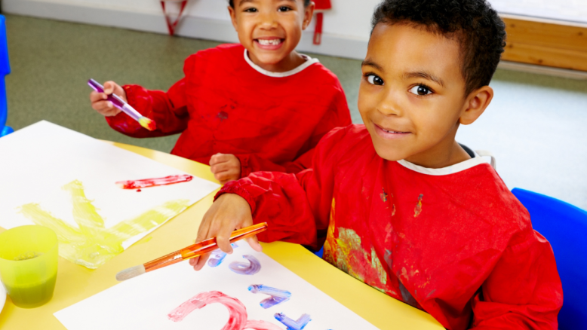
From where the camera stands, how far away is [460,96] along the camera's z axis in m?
0.79

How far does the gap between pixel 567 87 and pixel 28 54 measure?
2.90 metres

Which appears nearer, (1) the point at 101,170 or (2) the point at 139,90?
(1) the point at 101,170

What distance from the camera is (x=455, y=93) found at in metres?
0.78

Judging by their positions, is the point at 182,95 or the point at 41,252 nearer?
the point at 41,252

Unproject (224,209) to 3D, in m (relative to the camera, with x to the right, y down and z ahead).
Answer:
(-0.10, 0.06, 0.82)

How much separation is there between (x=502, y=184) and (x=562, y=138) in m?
1.96

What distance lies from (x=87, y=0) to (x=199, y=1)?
2.54ft

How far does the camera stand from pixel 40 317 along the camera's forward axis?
69 cm

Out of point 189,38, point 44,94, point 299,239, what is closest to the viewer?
point 299,239

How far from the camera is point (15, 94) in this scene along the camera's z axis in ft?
8.88

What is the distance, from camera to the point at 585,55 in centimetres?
310

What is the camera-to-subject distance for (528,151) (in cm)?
243

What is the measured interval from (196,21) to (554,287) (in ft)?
10.0

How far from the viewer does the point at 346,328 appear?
70cm

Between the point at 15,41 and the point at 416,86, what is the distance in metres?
3.19

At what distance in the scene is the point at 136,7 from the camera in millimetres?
3567

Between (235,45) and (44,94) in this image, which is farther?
(44,94)

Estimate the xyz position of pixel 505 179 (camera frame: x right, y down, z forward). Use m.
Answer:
(0.81, 0.06, 2.23)

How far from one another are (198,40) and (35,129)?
2485 millimetres

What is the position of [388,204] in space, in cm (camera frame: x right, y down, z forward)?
(14, 6, 86)

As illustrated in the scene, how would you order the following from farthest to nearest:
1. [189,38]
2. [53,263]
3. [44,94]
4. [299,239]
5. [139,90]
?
1. [189,38]
2. [44,94]
3. [139,90]
4. [299,239]
5. [53,263]

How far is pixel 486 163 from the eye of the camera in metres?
0.81
